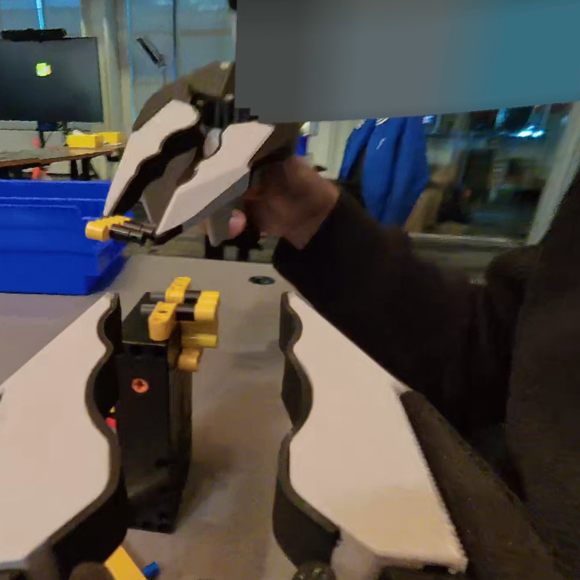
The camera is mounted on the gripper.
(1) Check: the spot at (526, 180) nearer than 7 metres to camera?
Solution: yes
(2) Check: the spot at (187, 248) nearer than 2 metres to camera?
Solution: no
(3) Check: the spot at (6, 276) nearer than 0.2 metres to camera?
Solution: no
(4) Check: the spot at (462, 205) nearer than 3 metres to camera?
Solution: no
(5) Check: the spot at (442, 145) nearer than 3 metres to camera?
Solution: no
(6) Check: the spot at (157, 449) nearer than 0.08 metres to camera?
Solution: no
